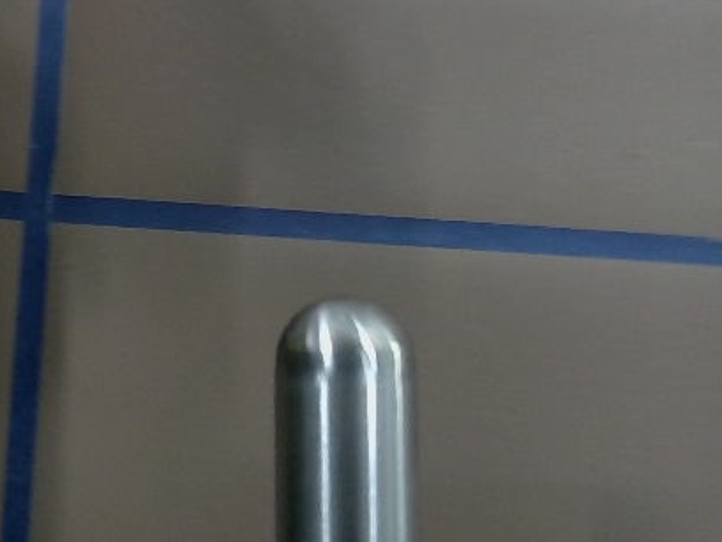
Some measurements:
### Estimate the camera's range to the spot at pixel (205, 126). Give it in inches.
approx. 11.0 in

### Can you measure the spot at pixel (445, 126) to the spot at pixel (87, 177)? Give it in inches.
approx. 4.9 in

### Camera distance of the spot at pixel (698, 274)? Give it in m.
approx. 0.289 m

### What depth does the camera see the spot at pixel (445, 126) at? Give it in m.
approx. 0.284 m

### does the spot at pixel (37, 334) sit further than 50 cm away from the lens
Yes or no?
no

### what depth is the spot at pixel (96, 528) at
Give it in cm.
approx. 27.5 cm

